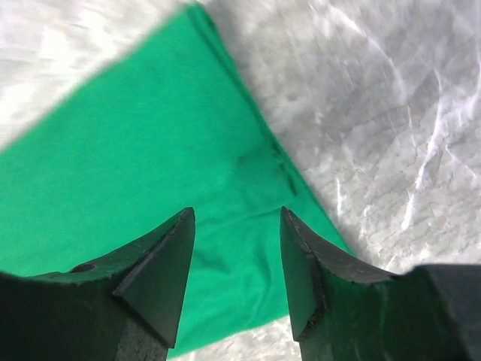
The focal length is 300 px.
Should the TCP slide left or right to align with the green cloth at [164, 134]? Tell me briefly.
left

From the fingertips, how far forward (along the gripper axis) is the green cloth? Tell me briefly.
About 54 millimeters, forward only.

